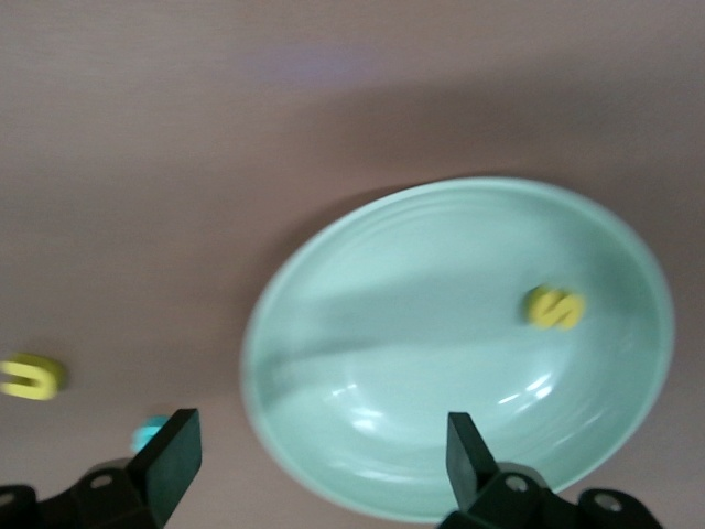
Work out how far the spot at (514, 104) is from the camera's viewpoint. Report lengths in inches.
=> 6.9 in.
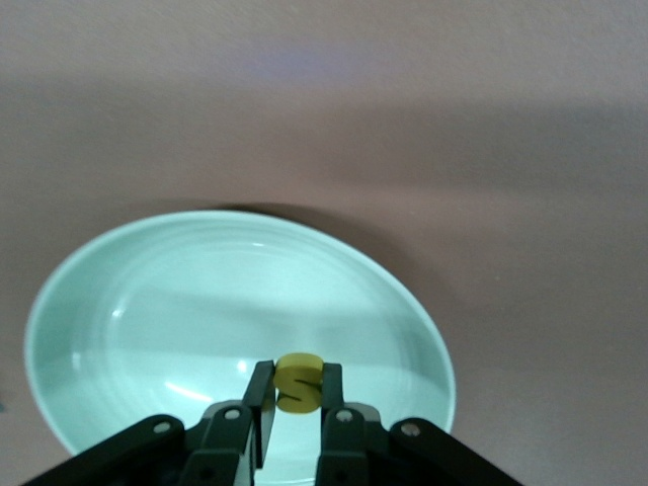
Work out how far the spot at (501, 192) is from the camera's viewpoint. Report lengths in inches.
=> 6.3 in.
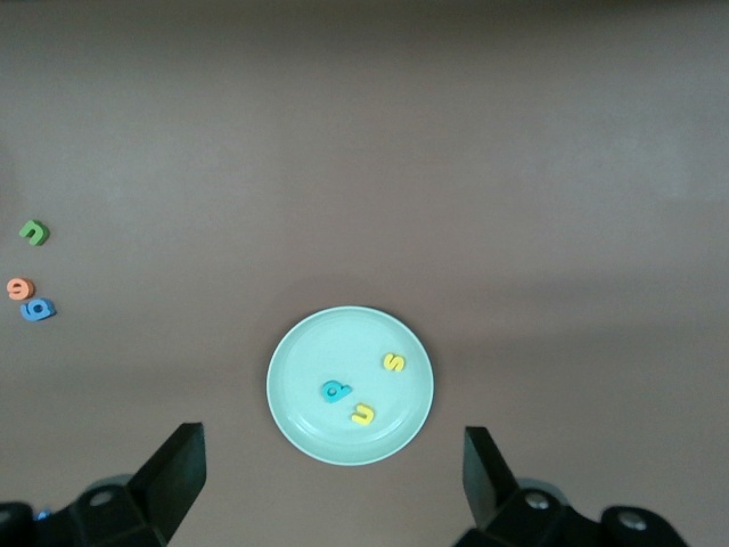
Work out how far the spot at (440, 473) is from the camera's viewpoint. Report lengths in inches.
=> 22.2 in.
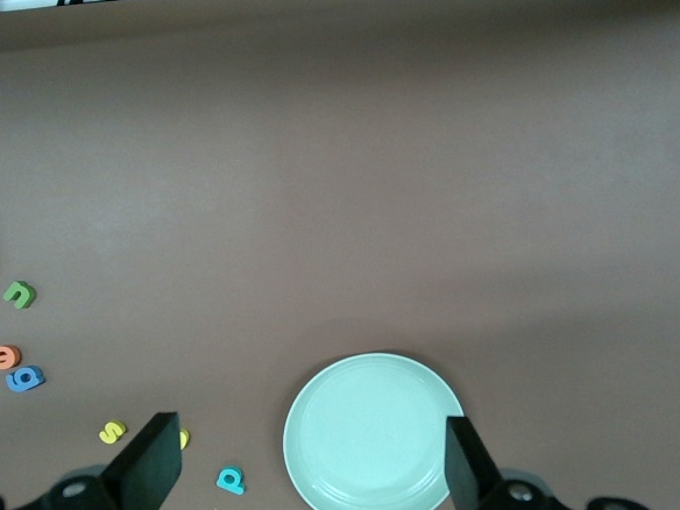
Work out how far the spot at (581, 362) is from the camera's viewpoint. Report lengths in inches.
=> 19.6 in.
